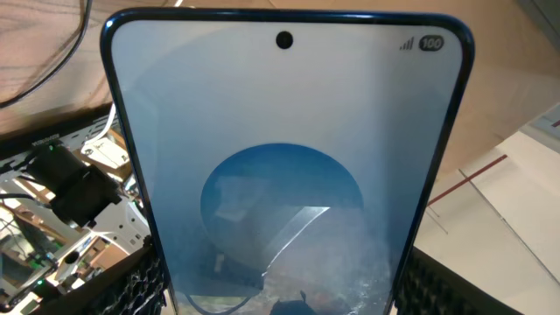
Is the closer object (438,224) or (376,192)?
(376,192)

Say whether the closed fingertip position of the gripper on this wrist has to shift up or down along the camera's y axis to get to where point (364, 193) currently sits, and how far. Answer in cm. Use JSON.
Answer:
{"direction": "up", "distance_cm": 2.4}

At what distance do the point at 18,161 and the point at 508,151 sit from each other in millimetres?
3381

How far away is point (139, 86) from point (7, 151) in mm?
476

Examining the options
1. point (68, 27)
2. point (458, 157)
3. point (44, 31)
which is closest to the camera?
point (44, 31)

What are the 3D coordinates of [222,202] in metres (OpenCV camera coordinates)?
(-0.017, 0.013, 0.080)

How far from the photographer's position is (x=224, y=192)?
78mm

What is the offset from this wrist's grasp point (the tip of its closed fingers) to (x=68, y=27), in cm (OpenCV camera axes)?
(-25.1, -18.8, 23.7)

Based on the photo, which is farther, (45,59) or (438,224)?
(438,224)

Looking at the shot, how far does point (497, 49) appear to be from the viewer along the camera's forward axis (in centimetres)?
71.4

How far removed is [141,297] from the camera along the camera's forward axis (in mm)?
81

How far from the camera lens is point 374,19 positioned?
0.187 ft

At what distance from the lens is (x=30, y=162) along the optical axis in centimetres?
43.0

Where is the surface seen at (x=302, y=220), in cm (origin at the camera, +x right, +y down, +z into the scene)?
(0.6, 1.8, 8.3)

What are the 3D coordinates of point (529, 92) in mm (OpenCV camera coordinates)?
(643, -170, 730)

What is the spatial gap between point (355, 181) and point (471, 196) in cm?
345.7

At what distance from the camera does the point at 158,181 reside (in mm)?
77

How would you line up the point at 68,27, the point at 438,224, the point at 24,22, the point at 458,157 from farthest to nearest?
the point at 438,224 → the point at 458,157 → the point at 68,27 → the point at 24,22

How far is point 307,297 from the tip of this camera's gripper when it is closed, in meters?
0.02

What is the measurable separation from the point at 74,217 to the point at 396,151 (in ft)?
1.71

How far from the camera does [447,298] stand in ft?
0.22

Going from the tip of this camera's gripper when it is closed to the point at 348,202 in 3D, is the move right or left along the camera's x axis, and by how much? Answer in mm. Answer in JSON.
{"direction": "right", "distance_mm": 19}

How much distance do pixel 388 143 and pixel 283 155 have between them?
1.02 inches

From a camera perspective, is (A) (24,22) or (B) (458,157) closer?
(A) (24,22)

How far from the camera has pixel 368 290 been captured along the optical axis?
3.72 inches

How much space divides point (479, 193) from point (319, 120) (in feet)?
11.20

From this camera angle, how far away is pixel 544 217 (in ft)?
7.04
